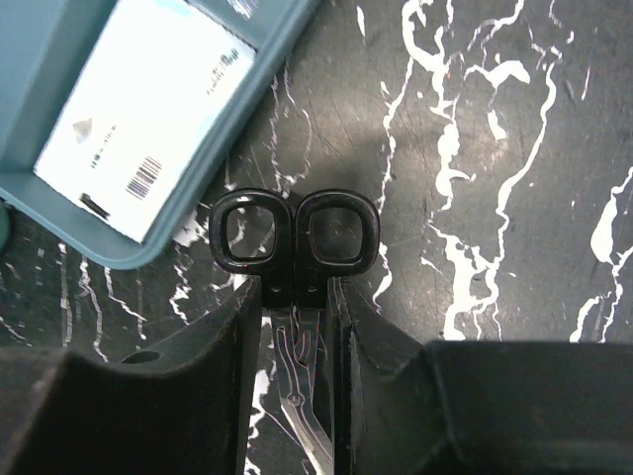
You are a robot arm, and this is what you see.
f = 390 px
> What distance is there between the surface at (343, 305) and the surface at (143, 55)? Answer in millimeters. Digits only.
137
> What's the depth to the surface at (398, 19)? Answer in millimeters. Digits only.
154
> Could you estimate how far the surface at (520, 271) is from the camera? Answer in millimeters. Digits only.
167
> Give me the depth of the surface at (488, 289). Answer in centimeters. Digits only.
17.0
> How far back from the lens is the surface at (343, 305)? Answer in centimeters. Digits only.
11.0
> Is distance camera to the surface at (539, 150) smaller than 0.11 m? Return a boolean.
False
